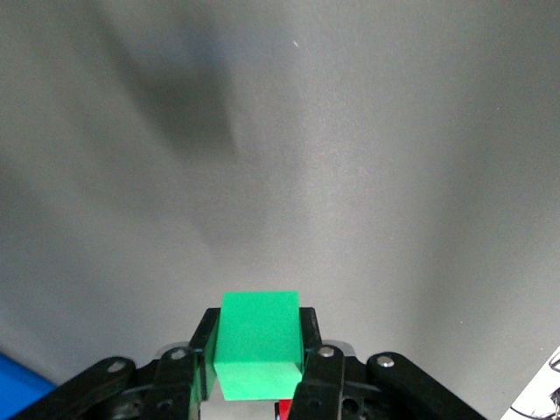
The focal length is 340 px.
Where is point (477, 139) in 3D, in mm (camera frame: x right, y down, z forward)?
(126, -48, 217)

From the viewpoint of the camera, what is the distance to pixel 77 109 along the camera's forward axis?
183 millimetres

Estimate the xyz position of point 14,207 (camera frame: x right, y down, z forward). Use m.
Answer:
(-0.177, -0.004, 0.222)

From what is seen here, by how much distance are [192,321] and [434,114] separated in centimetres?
27.1

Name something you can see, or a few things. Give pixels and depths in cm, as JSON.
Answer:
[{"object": "green cube", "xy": [259, 341], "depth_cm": 13.8}]

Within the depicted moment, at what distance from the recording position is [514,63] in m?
0.19

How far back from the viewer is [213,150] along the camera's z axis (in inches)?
8.12

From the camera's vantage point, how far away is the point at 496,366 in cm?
46.1

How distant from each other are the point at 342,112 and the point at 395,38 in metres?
0.05

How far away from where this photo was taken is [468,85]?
0.19 m

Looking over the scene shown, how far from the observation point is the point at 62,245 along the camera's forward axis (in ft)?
0.81

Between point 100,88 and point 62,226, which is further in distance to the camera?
point 62,226

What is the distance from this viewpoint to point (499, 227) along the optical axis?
0.900 feet

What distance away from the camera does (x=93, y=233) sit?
0.793 ft

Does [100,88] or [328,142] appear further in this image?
[328,142]

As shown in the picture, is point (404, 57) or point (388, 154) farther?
point (388, 154)

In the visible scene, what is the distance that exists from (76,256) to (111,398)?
187mm

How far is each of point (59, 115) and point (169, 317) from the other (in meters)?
0.20
